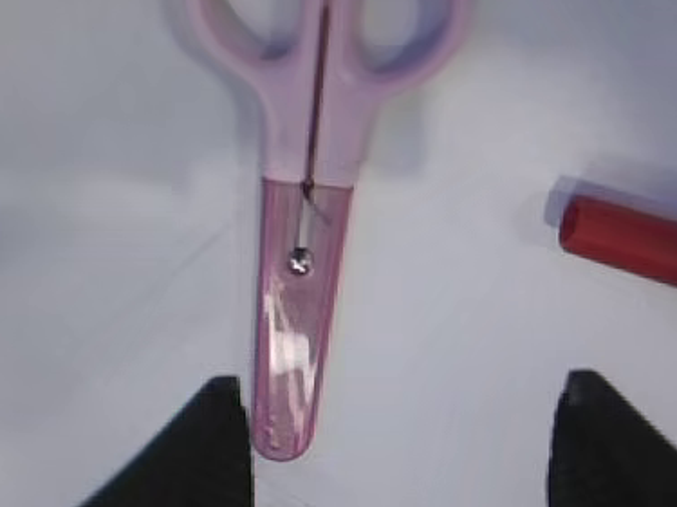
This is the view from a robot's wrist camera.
Input: Quick one: depth of the point at 423,264 (cm)? Leave out the unit.
Output: 19.2
Input: What's the camera's distance to the point at 616,78 (cm)? Leave out the unit.
Output: 17.4
Input: How much farther from the viewer is the point at 51,459 than the point at 385,65 (cm)? Leave out the unit.
Output: 4.1
Input: Depth to the point at 470,486, please. (Unit: cm) Leave out the unit.
Output: 21.6
Input: In this picture, how far from the camera is the point at 565,316 (cm)? Leave out the unit.
Output: 19.6
Input: How far is the point at 616,78 located from the point at 385,65 (cm)? Leave out the unit.
Output: 4.7
